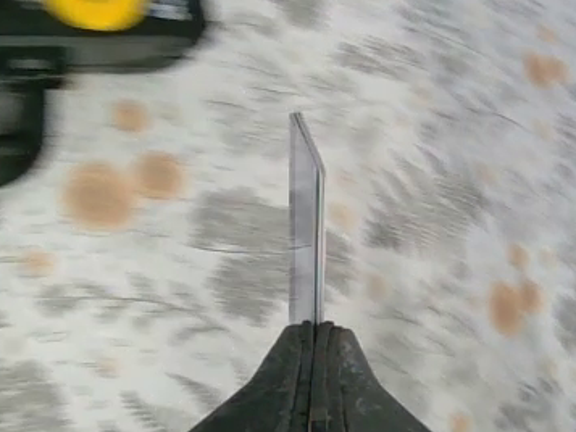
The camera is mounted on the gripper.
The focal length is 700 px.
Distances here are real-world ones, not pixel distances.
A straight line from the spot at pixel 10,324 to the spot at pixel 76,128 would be 12 centimetres long.
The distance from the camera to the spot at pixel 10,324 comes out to 35 centimetres.
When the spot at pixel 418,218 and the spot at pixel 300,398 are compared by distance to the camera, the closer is the spot at pixel 300,398.
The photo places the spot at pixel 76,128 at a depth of 40 centimetres.
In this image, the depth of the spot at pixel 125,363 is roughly 38 centimetres.
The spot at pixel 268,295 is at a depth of 45 centimetres.
